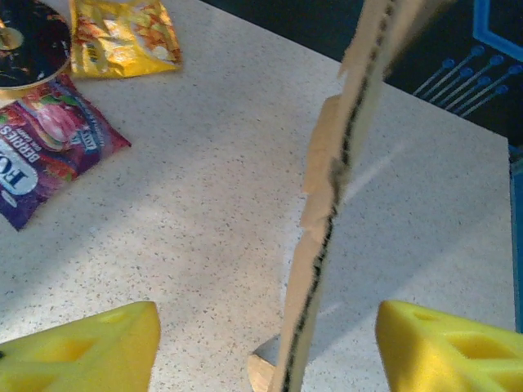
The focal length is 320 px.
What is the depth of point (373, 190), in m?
0.514
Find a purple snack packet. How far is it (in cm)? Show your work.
Position in the image: (55, 135)
Opposite edges: (9, 105), (69, 182)
Span in the image = sqrt((69 - 9)**2 + (182 - 105)**2) = 98 px
Physical span ~ 11.4 cm
Depth = focal length * physical span / span in the image = 320 * 11.4 / 98 = 37.2 cm
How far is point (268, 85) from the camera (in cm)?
52.3
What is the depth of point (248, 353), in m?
0.390
